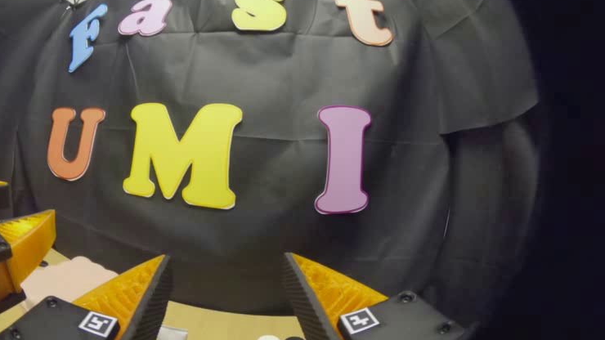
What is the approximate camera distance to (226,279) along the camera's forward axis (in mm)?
680

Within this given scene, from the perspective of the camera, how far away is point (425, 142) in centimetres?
79.5

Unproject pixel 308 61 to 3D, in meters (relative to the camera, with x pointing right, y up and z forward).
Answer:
(0.036, 0.365, 0.757)

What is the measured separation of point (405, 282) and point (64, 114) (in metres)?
1.409

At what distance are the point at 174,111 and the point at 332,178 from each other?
0.504m

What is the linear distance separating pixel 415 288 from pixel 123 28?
1527 millimetres

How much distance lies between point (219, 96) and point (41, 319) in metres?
0.760

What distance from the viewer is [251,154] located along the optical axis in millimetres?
701

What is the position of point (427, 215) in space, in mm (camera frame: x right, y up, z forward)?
(402, -156, 772)

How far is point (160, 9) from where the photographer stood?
2.498 ft

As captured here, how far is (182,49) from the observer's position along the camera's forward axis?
741 millimetres

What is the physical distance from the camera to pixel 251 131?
710mm

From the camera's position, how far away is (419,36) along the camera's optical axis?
2.801 feet

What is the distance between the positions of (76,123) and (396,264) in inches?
48.09

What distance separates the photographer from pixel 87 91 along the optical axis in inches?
28.94

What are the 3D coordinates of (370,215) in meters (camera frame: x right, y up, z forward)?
(0.198, -0.140, 0.735)

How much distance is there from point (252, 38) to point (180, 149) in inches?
18.03

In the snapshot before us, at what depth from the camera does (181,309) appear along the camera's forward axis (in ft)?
2.237
